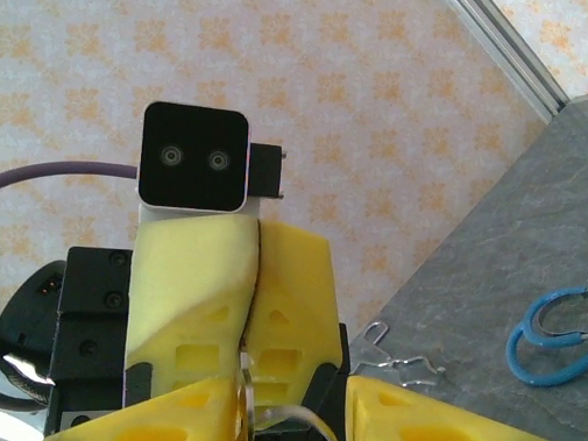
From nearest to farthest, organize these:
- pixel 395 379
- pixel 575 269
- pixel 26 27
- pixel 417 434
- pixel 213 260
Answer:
pixel 417 434
pixel 213 260
pixel 575 269
pixel 395 379
pixel 26 27

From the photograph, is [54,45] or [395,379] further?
[54,45]

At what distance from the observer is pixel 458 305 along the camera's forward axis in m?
0.548

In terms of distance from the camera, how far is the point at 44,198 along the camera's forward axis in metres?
0.670

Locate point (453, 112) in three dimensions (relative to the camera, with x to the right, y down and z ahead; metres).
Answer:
(0.266, -0.180, 0.760)

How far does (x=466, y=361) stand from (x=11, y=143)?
67.0 centimetres

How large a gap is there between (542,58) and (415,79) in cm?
20.9

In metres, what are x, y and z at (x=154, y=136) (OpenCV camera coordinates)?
(-0.053, -0.032, 0.173)

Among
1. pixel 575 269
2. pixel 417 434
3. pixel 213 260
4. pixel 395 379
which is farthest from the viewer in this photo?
pixel 395 379

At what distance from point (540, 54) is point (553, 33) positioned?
0.172 feet

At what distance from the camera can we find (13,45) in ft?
2.112

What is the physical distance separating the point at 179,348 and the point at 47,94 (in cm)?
68.6

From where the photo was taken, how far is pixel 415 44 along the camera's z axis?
739mm

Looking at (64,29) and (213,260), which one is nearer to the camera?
(213,260)

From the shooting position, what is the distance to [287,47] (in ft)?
2.317

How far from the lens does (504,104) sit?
0.774 m

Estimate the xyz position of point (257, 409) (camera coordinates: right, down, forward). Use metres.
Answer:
(-0.009, 0.047, 0.113)

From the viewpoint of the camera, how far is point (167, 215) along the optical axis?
17.4cm

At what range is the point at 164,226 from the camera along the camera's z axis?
0.103 m

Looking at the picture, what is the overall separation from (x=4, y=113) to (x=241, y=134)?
624 millimetres

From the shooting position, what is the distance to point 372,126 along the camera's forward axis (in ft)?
2.426

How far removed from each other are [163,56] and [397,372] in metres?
0.549

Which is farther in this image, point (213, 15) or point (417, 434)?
point (213, 15)
